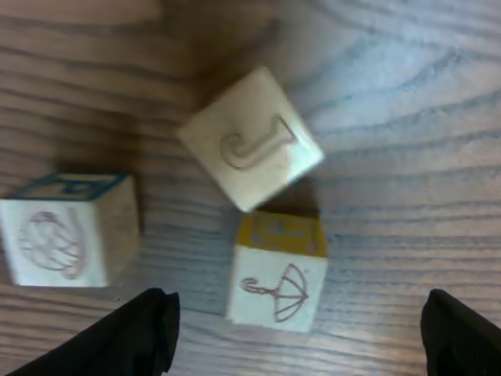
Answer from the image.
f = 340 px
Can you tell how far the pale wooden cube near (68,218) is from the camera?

100 mm

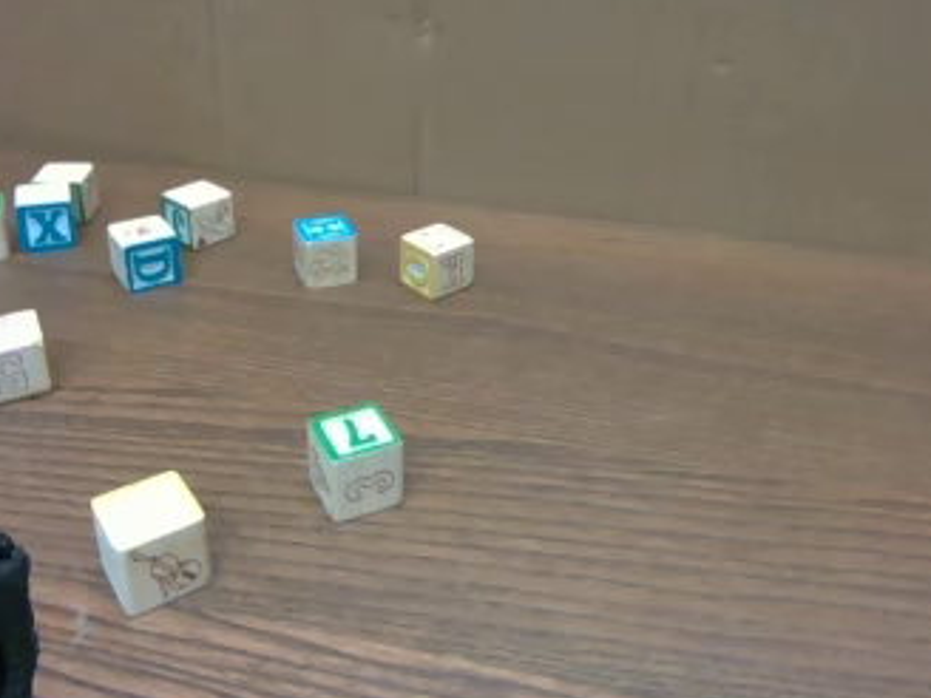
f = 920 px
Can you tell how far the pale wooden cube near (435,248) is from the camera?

509 mm

